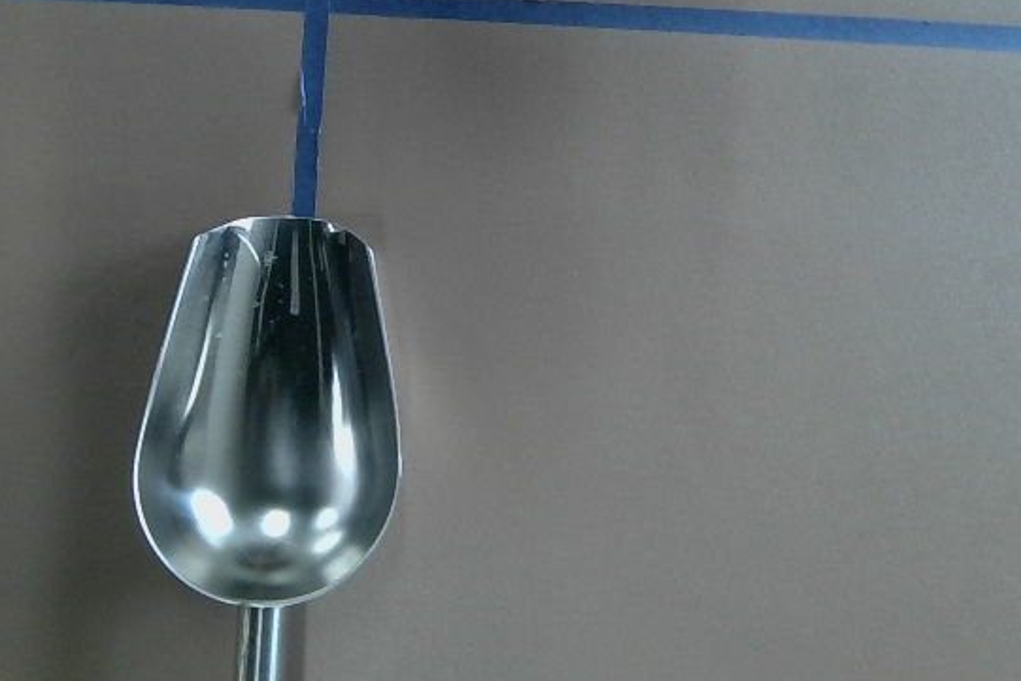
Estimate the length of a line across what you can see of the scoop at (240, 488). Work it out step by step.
Physical span ≈ 9.6 cm
Edges: (134, 488), (395, 488)
Span in the image = 395 - 134 = 261 px
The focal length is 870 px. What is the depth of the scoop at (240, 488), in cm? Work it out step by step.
Distance = focal length * physical span / span in the image = 870 * 9.6 / 261 = 32.0 cm
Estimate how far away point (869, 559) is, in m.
0.358
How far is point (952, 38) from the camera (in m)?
0.357
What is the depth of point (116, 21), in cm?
36.3
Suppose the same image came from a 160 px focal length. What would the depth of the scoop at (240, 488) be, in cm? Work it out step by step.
Distance = focal length * physical span / span in the image = 160 * 9.6 / 261 = 5.9 cm
